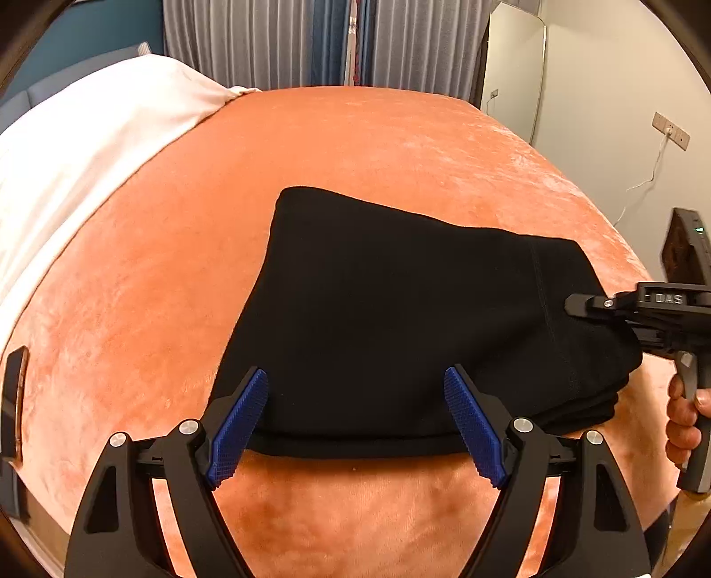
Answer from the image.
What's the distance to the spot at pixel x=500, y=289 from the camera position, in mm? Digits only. 200
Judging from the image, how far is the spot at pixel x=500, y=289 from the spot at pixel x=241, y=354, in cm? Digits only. 19
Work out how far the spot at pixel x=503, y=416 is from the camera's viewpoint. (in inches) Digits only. 3
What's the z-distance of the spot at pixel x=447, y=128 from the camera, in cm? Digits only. 65
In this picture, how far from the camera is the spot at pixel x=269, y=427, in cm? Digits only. 12
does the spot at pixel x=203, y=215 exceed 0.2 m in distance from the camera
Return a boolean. true
